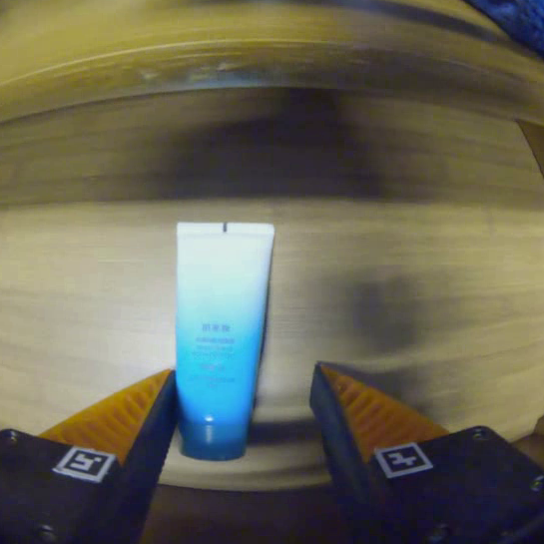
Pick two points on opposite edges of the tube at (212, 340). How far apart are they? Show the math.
True span ≈ 3.6 cm
Opposite edges: (175, 340), (263, 342)
Apparent span = sqrt((263 - 175)^2 + (342 - 340)^2) = 88 px
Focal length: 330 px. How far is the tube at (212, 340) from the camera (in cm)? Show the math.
Distance from the camera = focal length * true span / apparent span = 330 * 3.6 / 88 = 13.5 cm
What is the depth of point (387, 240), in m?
0.163
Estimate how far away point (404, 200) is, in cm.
16.9
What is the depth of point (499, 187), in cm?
17.2
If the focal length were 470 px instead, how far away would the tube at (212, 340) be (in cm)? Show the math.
Distance from the camera = focal length * true span / apparent span = 470 * 3.6 / 88 = 19.2 cm
